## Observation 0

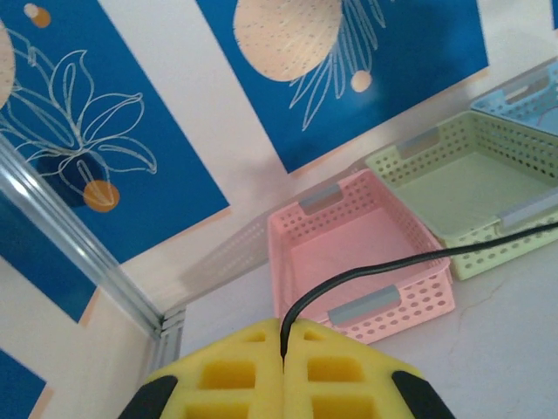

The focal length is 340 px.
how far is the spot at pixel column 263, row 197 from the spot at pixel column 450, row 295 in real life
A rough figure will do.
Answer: 37 centimetres
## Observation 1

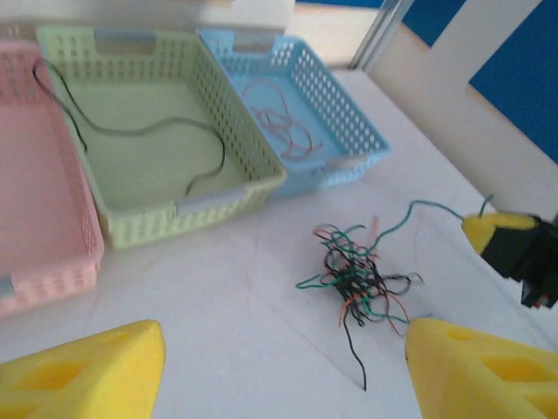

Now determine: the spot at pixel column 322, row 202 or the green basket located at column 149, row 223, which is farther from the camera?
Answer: That's the spot at pixel column 322, row 202.
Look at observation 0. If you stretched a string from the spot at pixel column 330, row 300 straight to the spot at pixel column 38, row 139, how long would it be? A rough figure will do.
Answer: Estimated: 53 centimetres.
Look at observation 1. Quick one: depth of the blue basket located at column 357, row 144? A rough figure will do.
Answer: That's 57 centimetres.
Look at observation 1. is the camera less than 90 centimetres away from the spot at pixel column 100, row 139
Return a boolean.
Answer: True
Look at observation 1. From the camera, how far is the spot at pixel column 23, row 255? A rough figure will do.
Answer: Close to 33 centimetres.
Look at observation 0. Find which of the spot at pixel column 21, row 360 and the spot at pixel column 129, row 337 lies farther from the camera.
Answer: The spot at pixel column 129, row 337 is farther.
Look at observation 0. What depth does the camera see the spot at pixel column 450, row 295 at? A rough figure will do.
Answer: About 39 centimetres from the camera.
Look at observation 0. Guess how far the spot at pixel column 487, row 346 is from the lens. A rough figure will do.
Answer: The depth is 35 centimetres.
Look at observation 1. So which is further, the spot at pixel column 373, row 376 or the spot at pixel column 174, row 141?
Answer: The spot at pixel column 174, row 141.
